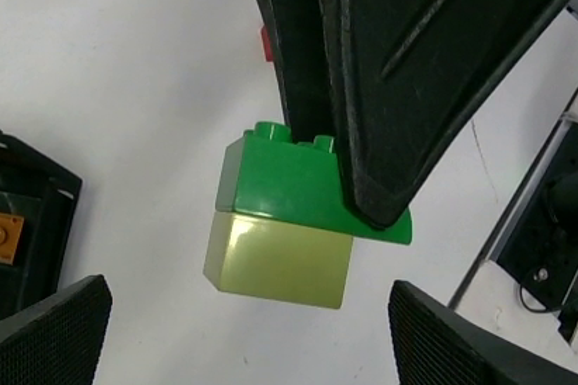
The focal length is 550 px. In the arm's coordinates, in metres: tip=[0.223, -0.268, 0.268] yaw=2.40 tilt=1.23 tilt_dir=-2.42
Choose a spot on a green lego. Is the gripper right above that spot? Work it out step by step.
Green lego: at (277, 179)
Going straight down, the gripper lands at: (246, 289)
Gap right in the image ≈ -0.001 m
Gap up in the image ≈ 0.020 m
Image right, in the arm's axes = (cos(yaw), sin(yaw)) = (cos(2.40), sin(2.40)) = (-0.737, 0.675)
Image up, in the arm's axes = (-sin(yaw), cos(yaw)) = (-0.675, -0.737)
Move = gap right · image right + gap up · image up = -0.001 · (-0.737, 0.675) + 0.020 · (-0.675, -0.737) = (-0.013, -0.015) m
New position = tip + move = (0.223, -0.268) + (-0.013, -0.015) = (0.210, -0.283) m
Length of the move = √((-0.013)² + (-0.015)²) = 0.01985 m
Lined up (within 0.02 m)? 0.01985 < 0.02, so yes
